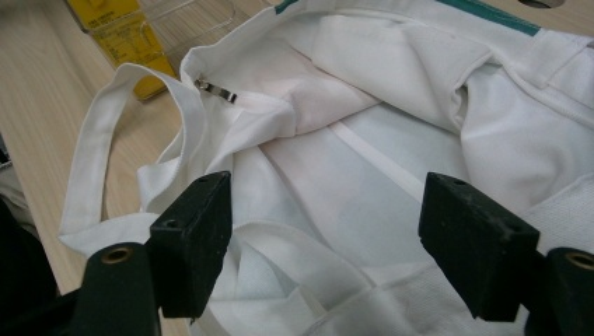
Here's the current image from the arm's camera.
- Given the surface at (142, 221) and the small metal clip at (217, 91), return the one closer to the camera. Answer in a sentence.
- Of the two, the surface at (142, 221) and the small metal clip at (217, 91), the one nearest the camera is the surface at (142, 221).
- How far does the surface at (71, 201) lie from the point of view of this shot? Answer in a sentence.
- The distance from the camera to the surface at (71, 201) comes out to 0.227 m.
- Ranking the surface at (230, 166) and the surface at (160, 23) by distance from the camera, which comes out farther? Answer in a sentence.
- Depth comparison of the surface at (230, 166) and the surface at (160, 23): the farther is the surface at (160, 23).
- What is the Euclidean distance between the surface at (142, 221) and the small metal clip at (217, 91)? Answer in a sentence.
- The straight-line distance between the surface at (142, 221) and the small metal clip at (217, 91) is 0.124 m.
